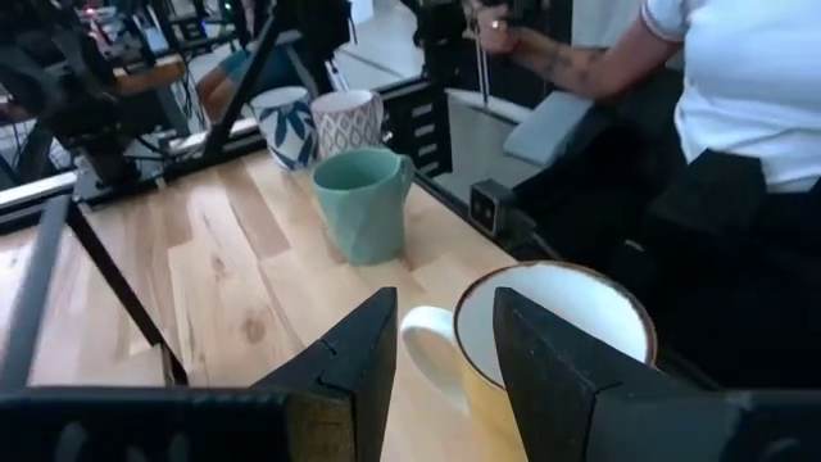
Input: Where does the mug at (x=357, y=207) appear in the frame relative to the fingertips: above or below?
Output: above
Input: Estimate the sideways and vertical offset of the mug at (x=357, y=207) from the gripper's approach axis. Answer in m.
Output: left 0.063 metres, down 0.052 metres
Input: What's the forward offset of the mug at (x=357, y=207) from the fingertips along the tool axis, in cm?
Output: around 27.2 centimetres
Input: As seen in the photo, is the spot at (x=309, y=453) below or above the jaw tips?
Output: below
